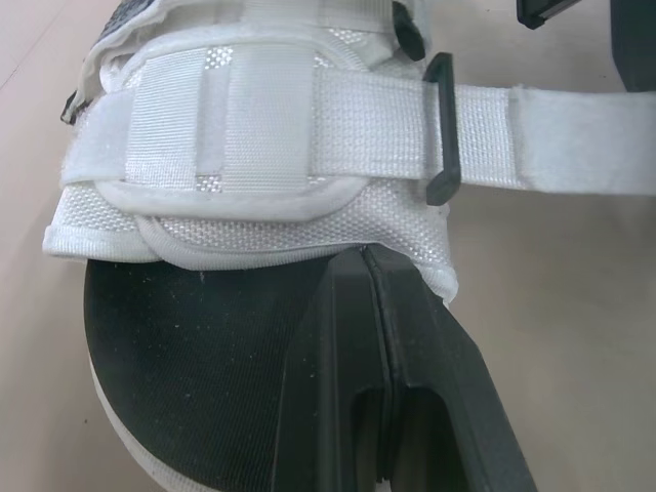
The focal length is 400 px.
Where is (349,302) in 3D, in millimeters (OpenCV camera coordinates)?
(3, 9, 66)

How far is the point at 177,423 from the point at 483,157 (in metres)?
0.093

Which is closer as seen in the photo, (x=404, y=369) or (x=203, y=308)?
(x=404, y=369)

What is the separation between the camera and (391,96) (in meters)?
0.096

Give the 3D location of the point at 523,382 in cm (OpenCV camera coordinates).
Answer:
(5.2, 3.7, 10.8)

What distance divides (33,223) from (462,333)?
0.654ft

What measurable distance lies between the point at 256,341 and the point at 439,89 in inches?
2.93

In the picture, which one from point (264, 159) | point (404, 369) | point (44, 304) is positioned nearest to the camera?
point (404, 369)

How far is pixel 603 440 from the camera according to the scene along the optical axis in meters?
0.099

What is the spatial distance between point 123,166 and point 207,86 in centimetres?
2.8

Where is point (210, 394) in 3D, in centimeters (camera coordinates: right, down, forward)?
(-2.7, 3.3, 9.0)

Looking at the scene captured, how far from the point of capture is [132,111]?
0.335 ft

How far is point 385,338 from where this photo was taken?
60 millimetres

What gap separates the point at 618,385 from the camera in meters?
0.105

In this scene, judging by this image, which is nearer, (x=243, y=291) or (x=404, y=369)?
(x=404, y=369)

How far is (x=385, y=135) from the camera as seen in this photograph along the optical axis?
0.094 metres

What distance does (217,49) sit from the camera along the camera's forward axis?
0.102 meters

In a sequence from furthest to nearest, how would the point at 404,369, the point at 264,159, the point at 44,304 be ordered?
the point at 44,304 > the point at 264,159 > the point at 404,369

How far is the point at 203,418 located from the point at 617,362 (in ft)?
0.354

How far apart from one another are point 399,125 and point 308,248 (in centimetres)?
3.6

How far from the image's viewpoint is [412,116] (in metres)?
0.095

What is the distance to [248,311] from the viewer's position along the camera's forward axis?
3.77 inches
